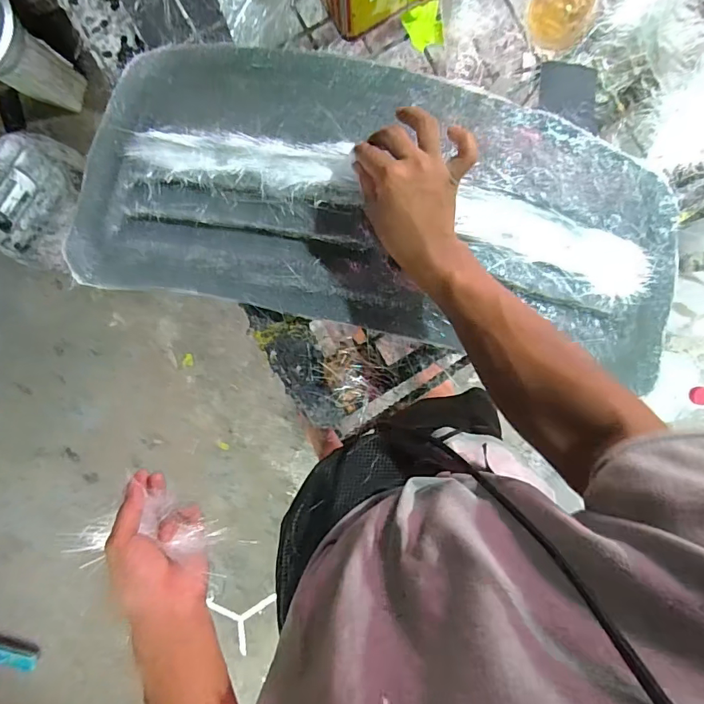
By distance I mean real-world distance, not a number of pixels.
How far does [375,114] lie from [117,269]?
0.322 meters

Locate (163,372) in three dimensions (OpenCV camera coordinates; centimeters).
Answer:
(-57.2, 6.2, 139.0)

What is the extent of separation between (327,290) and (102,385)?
119.2 centimetres

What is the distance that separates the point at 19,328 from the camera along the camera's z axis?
141.9 centimetres

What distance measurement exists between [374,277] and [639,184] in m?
0.309

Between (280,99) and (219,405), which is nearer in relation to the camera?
(280,99)

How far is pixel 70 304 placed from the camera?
138.3cm

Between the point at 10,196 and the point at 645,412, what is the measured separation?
57.26 inches

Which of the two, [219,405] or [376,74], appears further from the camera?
[219,405]

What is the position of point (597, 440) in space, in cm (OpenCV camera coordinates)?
(17.8, 6.4, 33.2)

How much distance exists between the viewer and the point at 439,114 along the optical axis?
0.490 meters

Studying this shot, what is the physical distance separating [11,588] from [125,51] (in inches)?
66.25

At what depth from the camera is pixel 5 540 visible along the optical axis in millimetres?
1469

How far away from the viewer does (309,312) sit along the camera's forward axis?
51.0cm

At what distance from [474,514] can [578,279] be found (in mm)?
302

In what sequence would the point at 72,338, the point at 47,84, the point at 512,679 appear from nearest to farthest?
1. the point at 512,679
2. the point at 47,84
3. the point at 72,338

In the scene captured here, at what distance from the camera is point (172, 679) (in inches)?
14.42

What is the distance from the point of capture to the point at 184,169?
1.591 ft

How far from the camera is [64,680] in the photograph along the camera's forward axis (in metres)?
1.490

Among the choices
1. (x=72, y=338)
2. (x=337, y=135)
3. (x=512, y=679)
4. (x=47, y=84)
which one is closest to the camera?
(x=512, y=679)

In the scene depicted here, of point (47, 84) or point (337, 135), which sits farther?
point (47, 84)

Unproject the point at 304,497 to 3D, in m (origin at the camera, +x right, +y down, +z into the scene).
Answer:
(-0.053, 0.161, 0.508)

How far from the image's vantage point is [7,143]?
3.798 ft
